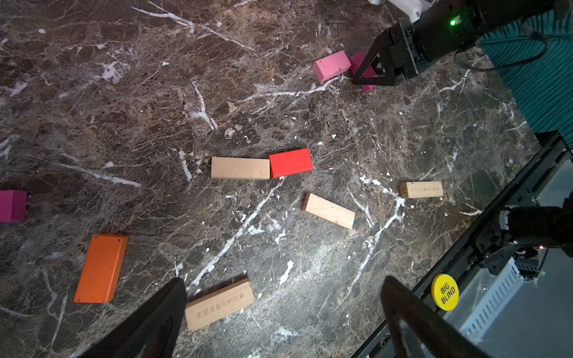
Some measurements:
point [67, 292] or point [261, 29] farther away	Point [261, 29]
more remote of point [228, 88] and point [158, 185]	Point [228, 88]
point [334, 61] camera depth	13 in
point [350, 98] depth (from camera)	14 in
